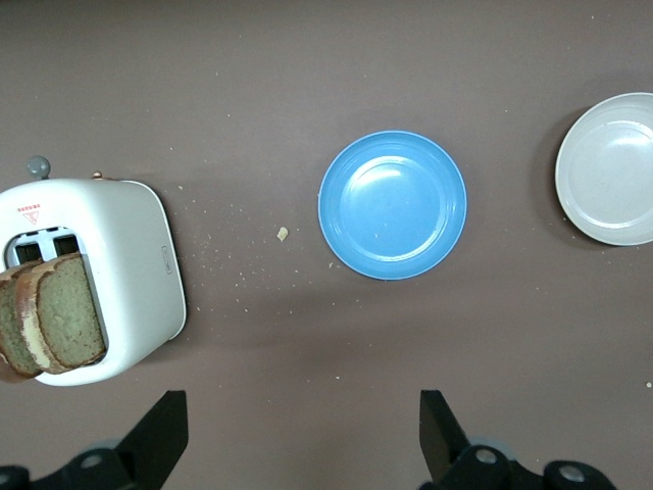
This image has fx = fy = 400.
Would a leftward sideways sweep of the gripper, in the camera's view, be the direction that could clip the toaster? yes
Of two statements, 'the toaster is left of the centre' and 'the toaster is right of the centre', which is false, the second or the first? the second
